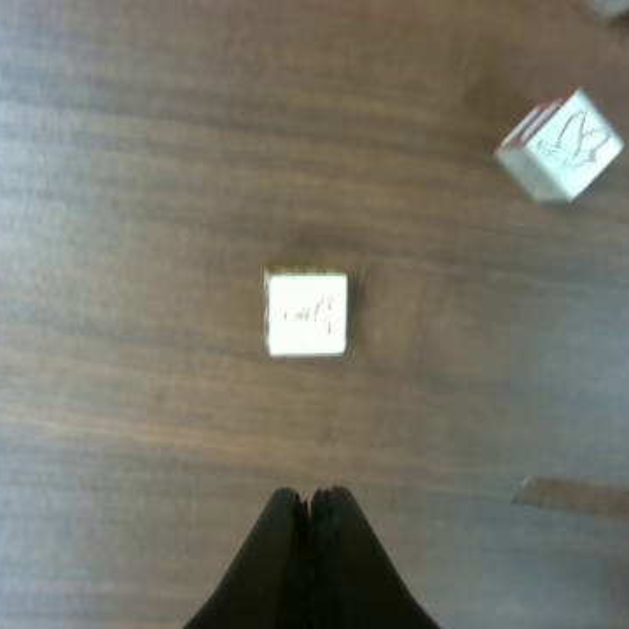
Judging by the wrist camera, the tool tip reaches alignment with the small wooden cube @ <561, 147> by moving up.
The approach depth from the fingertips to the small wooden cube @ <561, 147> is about 6.1in.
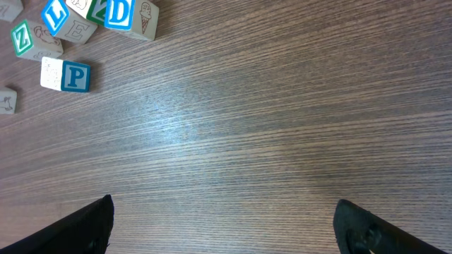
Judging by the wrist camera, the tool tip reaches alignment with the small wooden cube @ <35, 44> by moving up.
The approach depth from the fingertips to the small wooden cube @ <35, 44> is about 6.7in.
